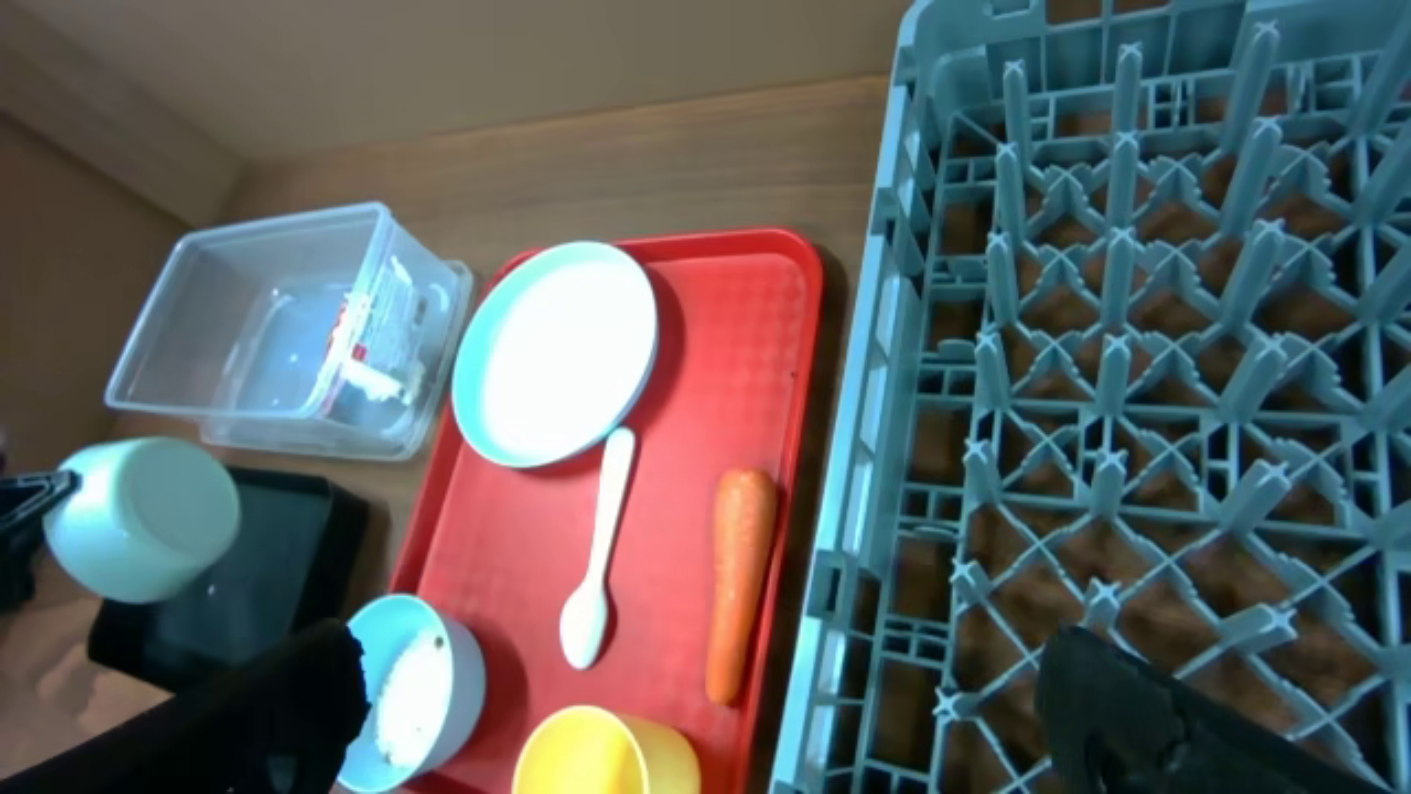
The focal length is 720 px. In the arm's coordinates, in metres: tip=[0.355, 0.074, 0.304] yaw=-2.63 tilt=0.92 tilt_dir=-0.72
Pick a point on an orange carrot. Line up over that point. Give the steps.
Orange carrot: at (746, 503)
Going straight down, the gripper lands at: (929, 696)
Gap right in the picture ≈ -0.094 m
Gap up in the picture ≈ 0.103 m
Picture right, in the arm's axes = (cos(yaw), sin(yaw)) = (cos(-2.63), sin(-2.63)) = (-0.872, -0.490)
Picture up, in the arm's axes = (-sin(yaw), cos(yaw)) = (0.490, -0.872)
Move = gap right · picture right + gap up · picture up = -0.094 · (-0.872, -0.490) + 0.103 · (0.490, -0.872) = (0.132, -0.044) m
Target = tip + move = (0.355, 0.074) + (0.132, -0.044) = (0.487, 0.030) m
Distance to move = √(0.132² + (-0.044)²) = 0.139 m
Lined up before the move (within 0.02 m)? 0.139 ≥ 0.02, so no
